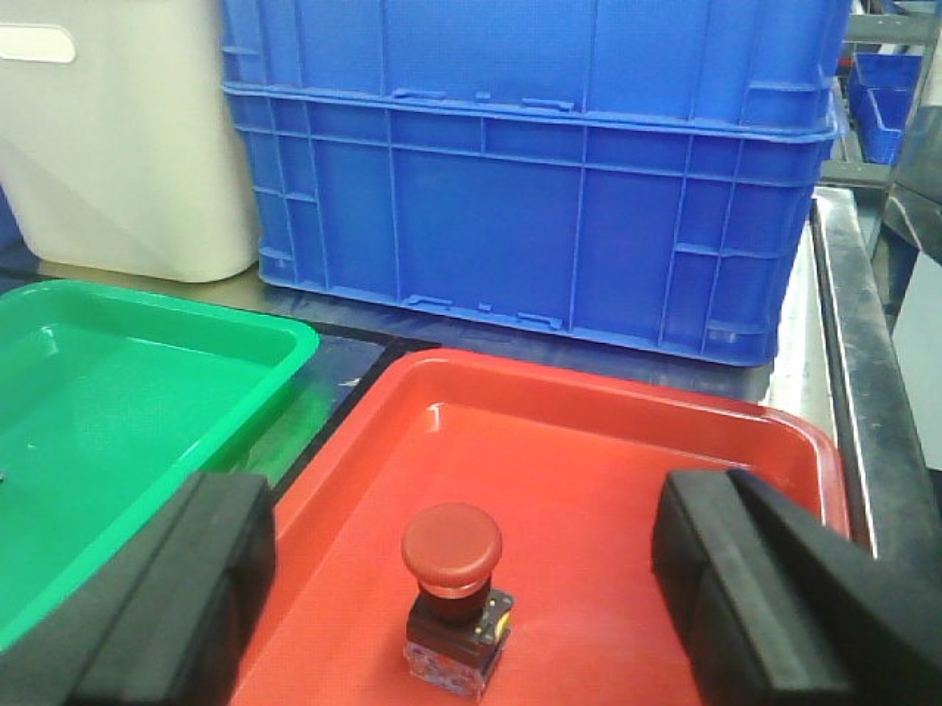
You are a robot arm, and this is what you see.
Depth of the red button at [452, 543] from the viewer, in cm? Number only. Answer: 27.2
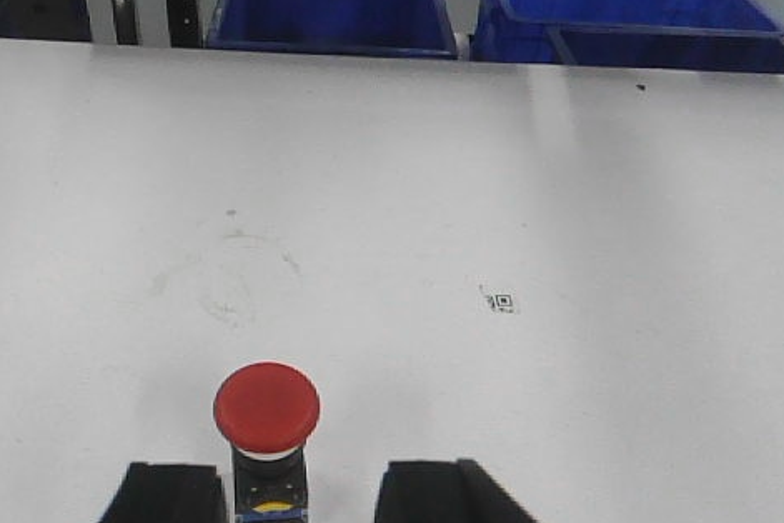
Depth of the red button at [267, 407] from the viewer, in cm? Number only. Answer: 29.7
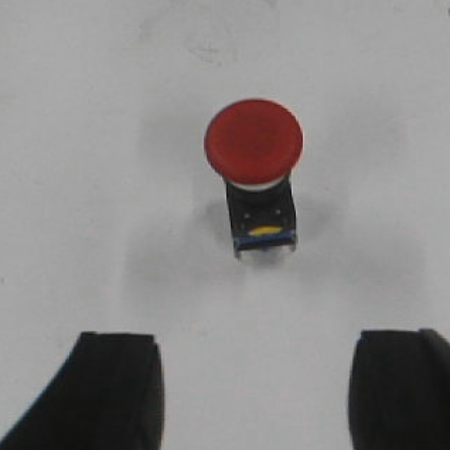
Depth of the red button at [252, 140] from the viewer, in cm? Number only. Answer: 27.2
